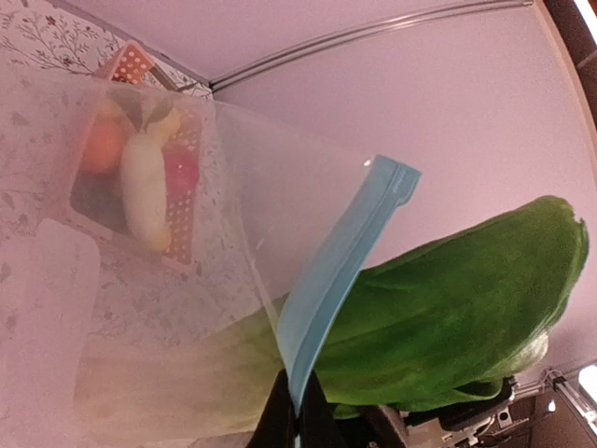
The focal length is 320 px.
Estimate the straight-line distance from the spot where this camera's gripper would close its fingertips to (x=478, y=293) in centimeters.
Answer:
7.4

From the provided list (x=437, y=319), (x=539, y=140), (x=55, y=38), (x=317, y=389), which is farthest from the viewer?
(x=539, y=140)

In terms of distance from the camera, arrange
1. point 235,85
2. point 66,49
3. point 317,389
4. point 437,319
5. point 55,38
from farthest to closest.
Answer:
point 235,85, point 66,49, point 55,38, point 437,319, point 317,389

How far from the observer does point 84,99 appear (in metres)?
0.336

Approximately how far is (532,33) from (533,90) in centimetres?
17.6

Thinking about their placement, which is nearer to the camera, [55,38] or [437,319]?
[437,319]

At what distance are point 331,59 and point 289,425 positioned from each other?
835 millimetres

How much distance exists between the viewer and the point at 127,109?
1.214 ft

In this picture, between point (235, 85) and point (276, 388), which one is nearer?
point (276, 388)

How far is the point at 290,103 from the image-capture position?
78.8cm

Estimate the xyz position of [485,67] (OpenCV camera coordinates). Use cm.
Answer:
(47.7, -38.2, 63.8)

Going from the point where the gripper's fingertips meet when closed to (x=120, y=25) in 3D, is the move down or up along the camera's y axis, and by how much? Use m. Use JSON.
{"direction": "up", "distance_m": 0.416}

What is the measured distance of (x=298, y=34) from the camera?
2.279 ft

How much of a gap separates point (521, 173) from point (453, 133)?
197mm

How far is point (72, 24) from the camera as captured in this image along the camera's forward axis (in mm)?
344

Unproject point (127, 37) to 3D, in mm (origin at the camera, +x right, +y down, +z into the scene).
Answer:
(-319, -346, 479)

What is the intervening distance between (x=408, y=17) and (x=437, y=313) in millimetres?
827

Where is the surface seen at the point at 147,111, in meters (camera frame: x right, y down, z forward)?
(-0.203, -0.149, 0.389)

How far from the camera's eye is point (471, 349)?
0.338ft

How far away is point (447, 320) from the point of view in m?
0.106

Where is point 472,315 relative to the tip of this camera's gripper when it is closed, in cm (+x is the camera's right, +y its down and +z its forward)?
(6.7, -1.6, 1.0)

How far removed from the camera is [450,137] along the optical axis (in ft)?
2.228

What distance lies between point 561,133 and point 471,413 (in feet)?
2.584

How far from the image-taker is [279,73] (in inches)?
31.22

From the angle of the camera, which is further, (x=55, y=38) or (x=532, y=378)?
(x=532, y=378)

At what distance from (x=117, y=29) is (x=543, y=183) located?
0.981 meters

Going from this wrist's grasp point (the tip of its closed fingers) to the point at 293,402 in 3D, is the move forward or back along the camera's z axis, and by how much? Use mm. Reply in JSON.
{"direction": "back", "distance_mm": 20}
